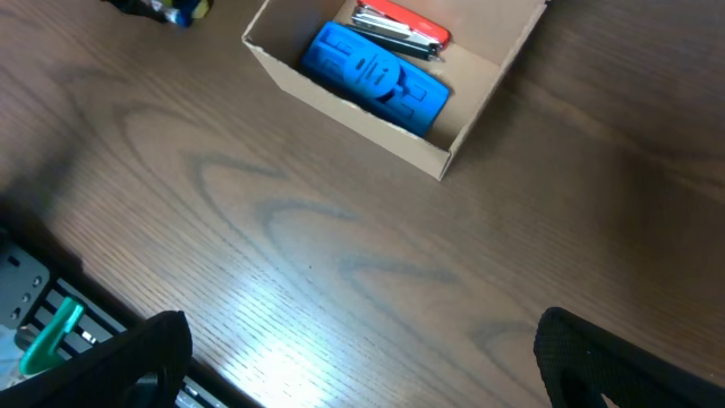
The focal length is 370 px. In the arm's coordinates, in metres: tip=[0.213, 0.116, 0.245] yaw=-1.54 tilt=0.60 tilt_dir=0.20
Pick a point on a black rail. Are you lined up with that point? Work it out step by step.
Black rail: pixel (34, 323)
Where the gripper would land if lowered vertically: (392, 284)
Offset right in the picture ~ -0.358 m
Offset up in the picture ~ -0.043 m
Picture right, in the arm's axes = (cos(yaw), sin(yaw)) = (cos(-1.54), sin(-1.54)) = (0.031, -1.000)
Picture up, in the arm's axes = (-sin(yaw), cos(yaw)) = (1.000, 0.031)
Move = offset right * picture right + offset up * picture up = -0.358 * (0.031, -1.000) + (-0.043) * (1.000, 0.031) = (-0.054, 0.357) m
Target = tip + move = (0.213, 0.116) + (-0.054, 0.357) = (0.159, 0.473) m
Length of the move = sqrt((-0.054)**2 + 0.357**2) = 0.361 m
Lined up (within 0.02 m)? 0.361 >= 0.02, so no
